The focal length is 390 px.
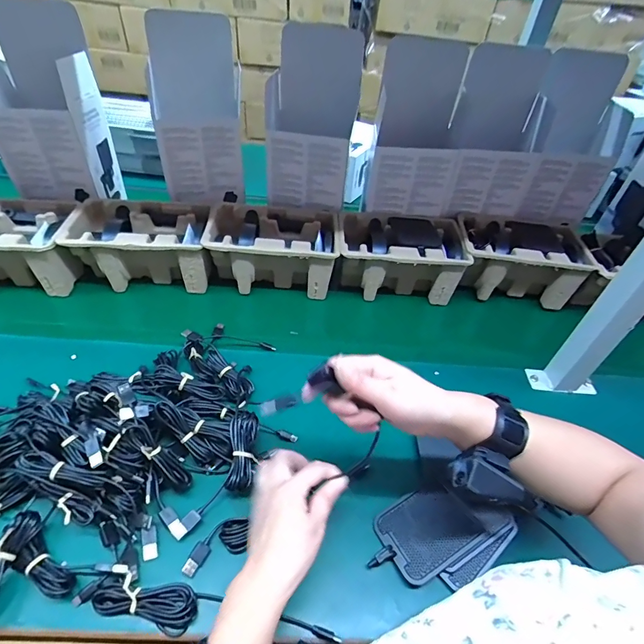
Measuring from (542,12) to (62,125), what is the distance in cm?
87.3

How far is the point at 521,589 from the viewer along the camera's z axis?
0.266 m

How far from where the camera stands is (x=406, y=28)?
167.7 centimetres

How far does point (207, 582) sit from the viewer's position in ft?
1.278

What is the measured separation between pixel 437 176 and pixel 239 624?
69.5 cm

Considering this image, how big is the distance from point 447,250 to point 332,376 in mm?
443

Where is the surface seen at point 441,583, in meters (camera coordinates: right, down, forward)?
(0.122, 0.268, 0.400)

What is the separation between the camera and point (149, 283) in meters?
0.712

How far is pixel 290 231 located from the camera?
724mm

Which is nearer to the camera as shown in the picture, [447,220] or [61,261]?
[61,261]

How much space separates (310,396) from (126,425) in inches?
9.22

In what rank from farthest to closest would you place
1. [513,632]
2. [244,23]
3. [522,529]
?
1. [244,23]
2. [522,529]
3. [513,632]

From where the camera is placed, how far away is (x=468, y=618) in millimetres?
260

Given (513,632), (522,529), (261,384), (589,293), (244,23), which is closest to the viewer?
(513,632)

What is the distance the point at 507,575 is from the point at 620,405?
50.8 centimetres

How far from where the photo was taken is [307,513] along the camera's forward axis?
349mm

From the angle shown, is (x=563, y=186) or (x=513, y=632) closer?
(x=513, y=632)

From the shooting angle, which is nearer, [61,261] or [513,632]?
[513,632]

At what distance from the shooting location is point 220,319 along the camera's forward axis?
70.7cm

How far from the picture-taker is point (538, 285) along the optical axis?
0.747 metres

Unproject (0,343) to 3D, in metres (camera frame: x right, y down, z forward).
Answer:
(-0.464, 0.031, 0.564)

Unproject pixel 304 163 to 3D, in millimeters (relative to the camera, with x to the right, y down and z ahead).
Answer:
(-33, -293, 723)

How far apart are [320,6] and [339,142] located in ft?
4.347
